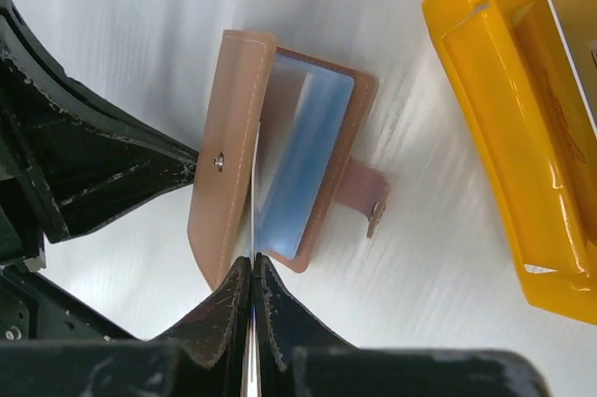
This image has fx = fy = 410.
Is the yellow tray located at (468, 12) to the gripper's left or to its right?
right
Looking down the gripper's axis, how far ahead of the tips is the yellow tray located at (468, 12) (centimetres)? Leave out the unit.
5
